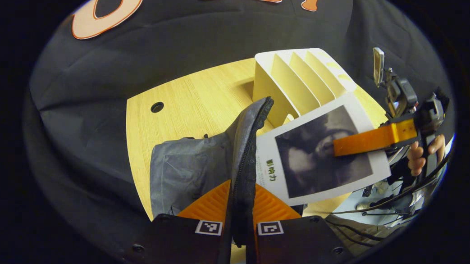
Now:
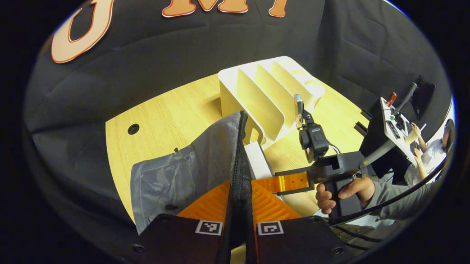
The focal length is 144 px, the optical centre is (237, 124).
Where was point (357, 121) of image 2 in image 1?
[381, 122]
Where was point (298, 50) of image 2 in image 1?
[328, 45]
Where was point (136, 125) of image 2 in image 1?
[160, 104]
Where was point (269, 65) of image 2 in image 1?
[304, 55]
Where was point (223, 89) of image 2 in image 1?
[259, 72]
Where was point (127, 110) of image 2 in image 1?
[152, 88]
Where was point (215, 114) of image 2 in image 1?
[245, 97]
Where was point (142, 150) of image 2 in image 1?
[165, 129]
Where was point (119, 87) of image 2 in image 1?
[145, 64]
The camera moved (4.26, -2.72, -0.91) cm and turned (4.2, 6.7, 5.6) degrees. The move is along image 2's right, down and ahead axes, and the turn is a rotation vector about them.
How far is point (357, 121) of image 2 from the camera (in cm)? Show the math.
Same point in image 1: (381, 122)
Lens distortion: too large to triangulate
Estimated depth: about 51.5 cm
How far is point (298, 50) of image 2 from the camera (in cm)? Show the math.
Same point in image 1: (328, 45)
Lens distortion: too large to triangulate
Estimated depth: about 70.7 cm
